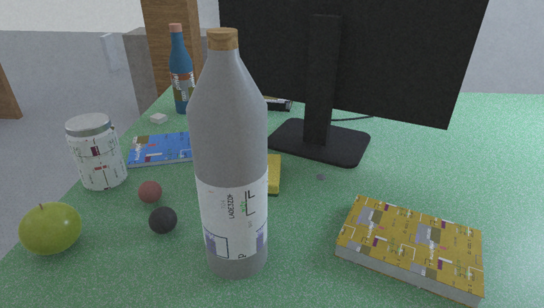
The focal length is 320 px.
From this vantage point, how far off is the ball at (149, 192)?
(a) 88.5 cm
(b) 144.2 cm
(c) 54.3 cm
(c) 54.3 cm
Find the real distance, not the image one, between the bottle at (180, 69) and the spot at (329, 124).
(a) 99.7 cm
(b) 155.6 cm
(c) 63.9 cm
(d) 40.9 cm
(d) 40.9 cm
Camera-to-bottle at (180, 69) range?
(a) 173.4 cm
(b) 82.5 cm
(b) 82.5 cm
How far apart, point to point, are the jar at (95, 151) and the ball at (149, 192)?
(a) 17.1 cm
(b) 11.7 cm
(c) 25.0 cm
(b) 11.7 cm
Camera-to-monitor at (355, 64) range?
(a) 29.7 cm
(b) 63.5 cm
(b) 63.5 cm
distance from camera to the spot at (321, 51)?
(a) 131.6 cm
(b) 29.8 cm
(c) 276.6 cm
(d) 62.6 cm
(d) 62.6 cm
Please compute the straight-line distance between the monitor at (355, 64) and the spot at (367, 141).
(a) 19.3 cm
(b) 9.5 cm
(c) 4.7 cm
(a) 19.3 cm
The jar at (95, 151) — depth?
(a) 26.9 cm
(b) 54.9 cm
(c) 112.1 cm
(b) 54.9 cm
